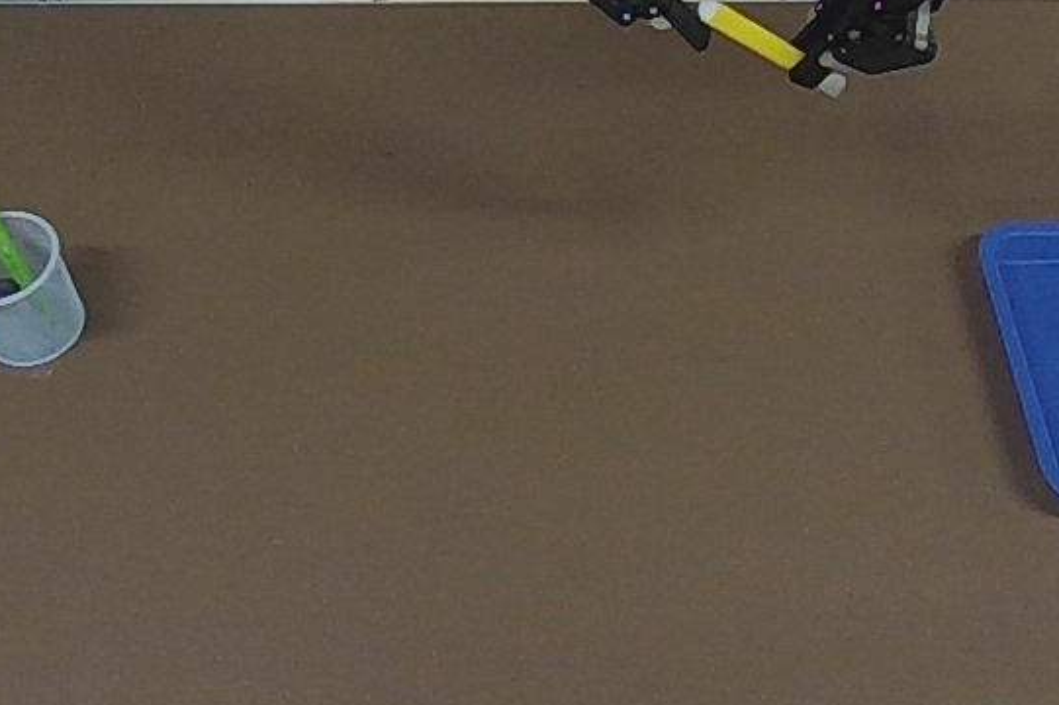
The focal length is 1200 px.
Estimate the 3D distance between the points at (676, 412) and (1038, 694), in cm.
32.7
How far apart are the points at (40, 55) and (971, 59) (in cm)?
92.5
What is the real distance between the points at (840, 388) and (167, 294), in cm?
57.4
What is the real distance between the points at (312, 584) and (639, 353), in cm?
32.0
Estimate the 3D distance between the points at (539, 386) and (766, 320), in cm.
20.4
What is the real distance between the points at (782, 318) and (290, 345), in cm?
41.6
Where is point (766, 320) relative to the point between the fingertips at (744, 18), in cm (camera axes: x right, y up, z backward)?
6.1, -21.2, -25.2
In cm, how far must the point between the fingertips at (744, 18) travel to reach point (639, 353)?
33.7
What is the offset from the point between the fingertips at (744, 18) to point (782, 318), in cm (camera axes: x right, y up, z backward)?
7.5, -21.1, -25.4
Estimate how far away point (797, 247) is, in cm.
107.2
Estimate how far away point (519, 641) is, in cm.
86.5
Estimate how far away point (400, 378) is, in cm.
98.8
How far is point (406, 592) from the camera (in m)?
0.885
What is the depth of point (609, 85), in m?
1.174
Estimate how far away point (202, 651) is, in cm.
85.9
